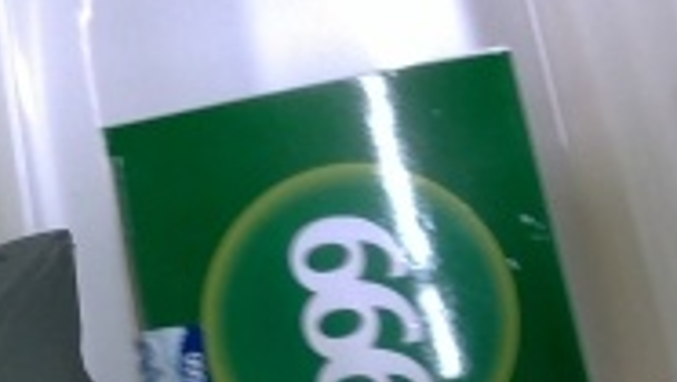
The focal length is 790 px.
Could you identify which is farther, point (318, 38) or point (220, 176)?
point (318, 38)

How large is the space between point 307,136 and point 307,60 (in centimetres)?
8.9

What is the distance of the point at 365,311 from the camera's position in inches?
5.34

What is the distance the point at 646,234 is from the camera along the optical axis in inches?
7.79

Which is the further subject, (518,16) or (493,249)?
(518,16)

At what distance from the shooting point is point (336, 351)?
0.14m

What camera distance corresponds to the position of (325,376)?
13.4 cm

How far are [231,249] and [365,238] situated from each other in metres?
0.02

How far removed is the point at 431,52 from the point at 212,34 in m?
0.06

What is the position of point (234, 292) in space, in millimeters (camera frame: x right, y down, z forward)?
(-18, 18, 136)

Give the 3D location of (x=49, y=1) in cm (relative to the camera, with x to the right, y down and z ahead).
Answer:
(-8.4, -5.5, 22.7)

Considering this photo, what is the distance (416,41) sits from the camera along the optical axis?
0.23 meters

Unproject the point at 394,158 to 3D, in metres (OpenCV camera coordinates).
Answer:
(0.010, -0.006, 0.140)

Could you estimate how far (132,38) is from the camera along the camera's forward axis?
22.6 cm

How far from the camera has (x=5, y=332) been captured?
0.254ft

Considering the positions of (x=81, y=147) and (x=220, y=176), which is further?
(x=81, y=147)

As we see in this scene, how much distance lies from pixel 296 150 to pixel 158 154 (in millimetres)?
25

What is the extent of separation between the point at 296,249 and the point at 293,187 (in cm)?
1.1

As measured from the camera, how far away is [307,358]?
13.4cm

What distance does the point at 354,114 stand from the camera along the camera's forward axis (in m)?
0.14

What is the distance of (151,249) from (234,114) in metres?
0.03
